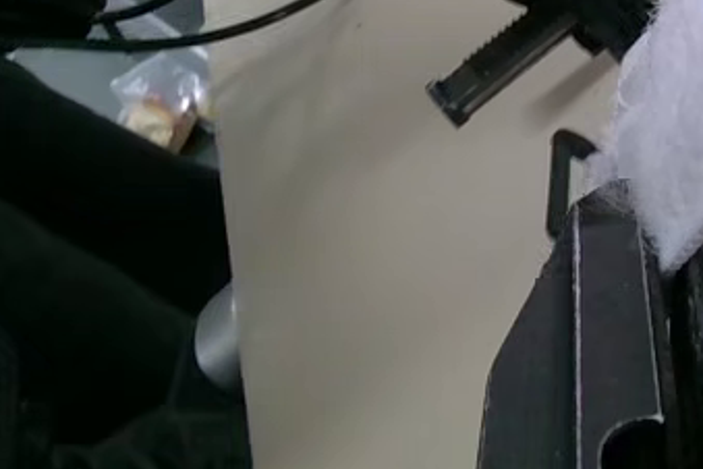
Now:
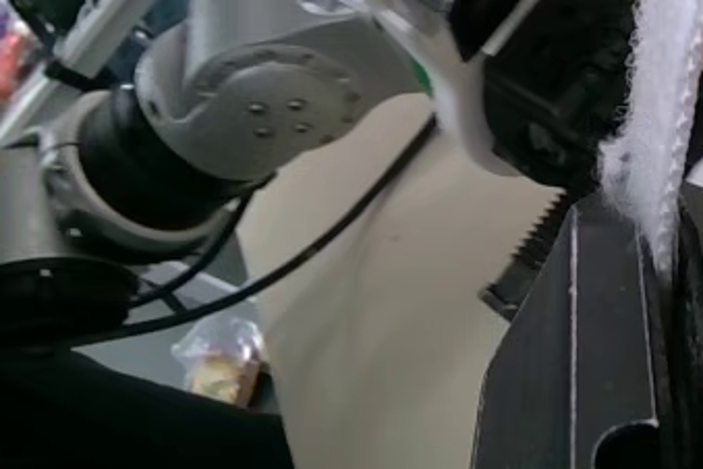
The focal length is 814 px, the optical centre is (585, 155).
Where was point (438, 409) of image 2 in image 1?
[374, 189]
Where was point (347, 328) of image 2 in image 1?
[300, 98]
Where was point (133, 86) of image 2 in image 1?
out of view
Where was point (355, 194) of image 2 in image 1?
out of view
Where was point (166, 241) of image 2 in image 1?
out of view
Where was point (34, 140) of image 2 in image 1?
out of view
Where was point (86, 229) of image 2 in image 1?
out of view
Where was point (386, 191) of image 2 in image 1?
out of view
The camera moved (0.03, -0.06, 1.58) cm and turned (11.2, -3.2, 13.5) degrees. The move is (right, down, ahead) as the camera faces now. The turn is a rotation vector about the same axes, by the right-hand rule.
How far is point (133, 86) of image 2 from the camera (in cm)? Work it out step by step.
In image 1: out of view, so can't triangulate
Depth ≈ 28.6 cm
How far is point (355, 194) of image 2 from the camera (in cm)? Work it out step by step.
In image 1: out of view, so can't triangulate
Depth ≈ 36.6 cm
